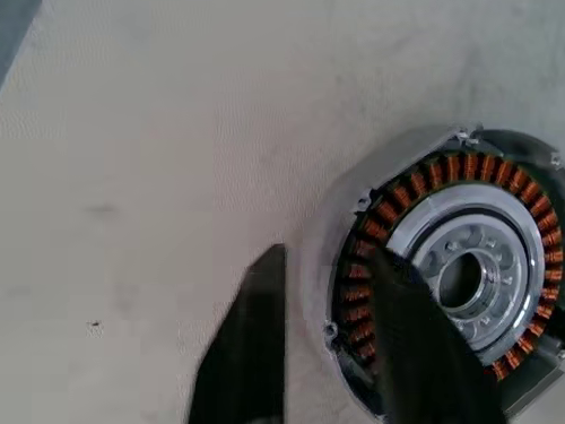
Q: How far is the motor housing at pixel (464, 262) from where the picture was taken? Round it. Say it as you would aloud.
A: five inches
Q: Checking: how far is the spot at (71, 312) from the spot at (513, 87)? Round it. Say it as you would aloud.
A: six inches
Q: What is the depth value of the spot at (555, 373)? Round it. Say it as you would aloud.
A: five inches
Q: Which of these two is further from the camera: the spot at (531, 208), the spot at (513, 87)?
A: the spot at (513, 87)
